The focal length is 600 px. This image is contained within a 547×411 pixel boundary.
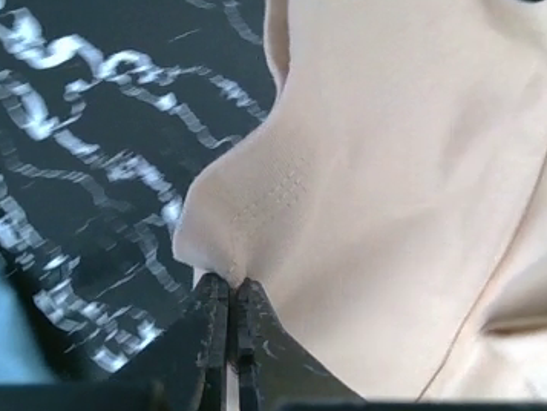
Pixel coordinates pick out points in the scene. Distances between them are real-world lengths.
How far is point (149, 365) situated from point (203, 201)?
0.064 metres

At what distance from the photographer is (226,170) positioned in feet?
0.487

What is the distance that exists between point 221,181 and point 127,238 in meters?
0.193

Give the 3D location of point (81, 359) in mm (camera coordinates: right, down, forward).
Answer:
(-122, 98, 374)

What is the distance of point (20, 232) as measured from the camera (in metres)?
0.366

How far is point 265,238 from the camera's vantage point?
159mm

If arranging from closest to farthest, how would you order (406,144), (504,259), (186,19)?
1. (406,144)
2. (504,259)
3. (186,19)

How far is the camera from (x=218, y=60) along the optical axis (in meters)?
0.271

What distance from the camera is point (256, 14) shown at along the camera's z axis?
10.11 inches

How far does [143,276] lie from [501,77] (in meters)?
0.212

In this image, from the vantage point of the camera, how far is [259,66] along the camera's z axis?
263 millimetres

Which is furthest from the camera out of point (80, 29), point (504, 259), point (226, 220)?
point (80, 29)

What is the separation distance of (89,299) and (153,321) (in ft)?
0.156

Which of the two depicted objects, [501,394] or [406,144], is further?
[501,394]

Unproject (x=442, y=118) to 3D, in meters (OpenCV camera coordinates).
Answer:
(0.057, -0.029, 0.204)

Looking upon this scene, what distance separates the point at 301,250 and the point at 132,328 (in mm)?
203

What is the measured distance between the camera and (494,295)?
22.8cm

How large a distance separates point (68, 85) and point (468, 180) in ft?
0.698

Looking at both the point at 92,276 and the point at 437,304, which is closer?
the point at 437,304

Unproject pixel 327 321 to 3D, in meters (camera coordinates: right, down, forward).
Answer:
(0.017, 0.037, 0.192)

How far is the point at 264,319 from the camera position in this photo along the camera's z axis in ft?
0.360

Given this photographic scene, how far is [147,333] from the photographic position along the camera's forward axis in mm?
341
